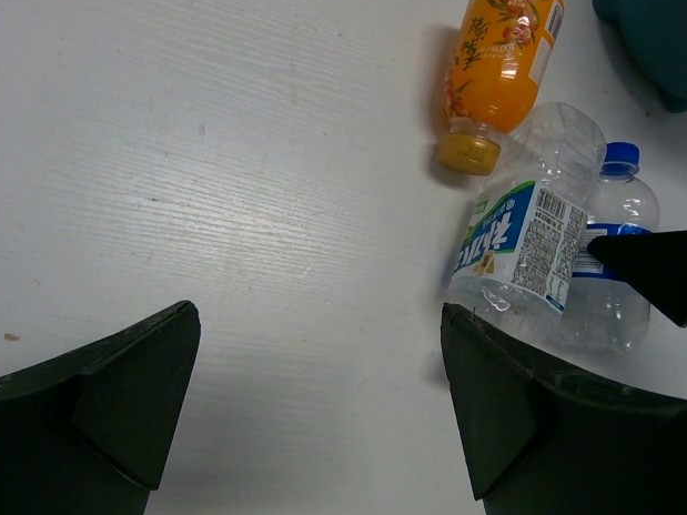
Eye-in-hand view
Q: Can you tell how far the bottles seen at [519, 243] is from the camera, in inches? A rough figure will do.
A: Its depth is about 11 in.
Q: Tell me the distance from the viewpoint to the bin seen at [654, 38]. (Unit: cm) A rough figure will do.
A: Maybe 37 cm.
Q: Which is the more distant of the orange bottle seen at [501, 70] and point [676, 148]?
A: Point [676, 148], I'd say.
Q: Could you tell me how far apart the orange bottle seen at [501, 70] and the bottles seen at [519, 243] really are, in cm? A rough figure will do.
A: approx 11 cm
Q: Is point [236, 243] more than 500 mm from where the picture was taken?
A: Nope
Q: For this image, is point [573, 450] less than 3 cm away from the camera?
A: Nope
